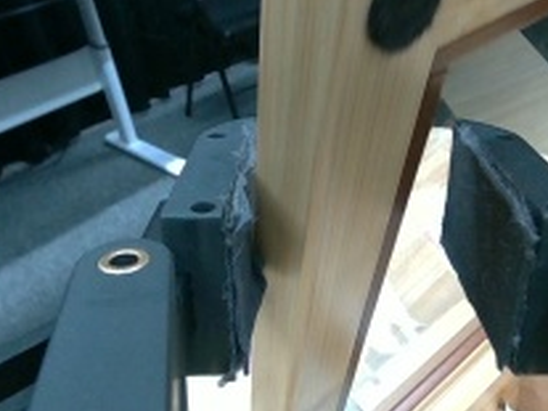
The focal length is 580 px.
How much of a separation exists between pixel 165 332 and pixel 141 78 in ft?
7.846

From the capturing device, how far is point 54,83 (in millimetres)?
1930

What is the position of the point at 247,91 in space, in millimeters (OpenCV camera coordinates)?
(-104, -467, 2352)

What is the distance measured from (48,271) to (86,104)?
0.881m

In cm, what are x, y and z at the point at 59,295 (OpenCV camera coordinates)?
(-54.8, 23.0, 152.7)

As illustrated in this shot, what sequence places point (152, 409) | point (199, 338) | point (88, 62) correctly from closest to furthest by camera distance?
point (152, 409) → point (199, 338) → point (88, 62)

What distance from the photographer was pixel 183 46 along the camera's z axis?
2405 mm

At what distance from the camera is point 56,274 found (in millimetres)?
1599

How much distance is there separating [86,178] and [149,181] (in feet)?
0.822

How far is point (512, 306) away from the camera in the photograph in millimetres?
82

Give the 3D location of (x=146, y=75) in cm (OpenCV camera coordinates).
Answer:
(-51.2, -52.9, 235.8)

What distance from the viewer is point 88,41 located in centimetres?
195.8

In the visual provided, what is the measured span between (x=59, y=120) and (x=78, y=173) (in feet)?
0.998

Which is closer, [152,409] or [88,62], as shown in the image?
[152,409]

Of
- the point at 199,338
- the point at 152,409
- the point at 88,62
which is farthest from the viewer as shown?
the point at 88,62

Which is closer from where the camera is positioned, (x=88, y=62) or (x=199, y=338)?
(x=199, y=338)

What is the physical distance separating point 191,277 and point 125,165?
80.10 inches

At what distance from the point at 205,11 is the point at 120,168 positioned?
612 mm

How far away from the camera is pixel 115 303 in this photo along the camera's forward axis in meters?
0.068

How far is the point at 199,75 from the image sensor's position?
98.37 inches

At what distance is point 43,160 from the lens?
7.158 ft

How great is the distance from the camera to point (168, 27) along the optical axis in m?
2.332
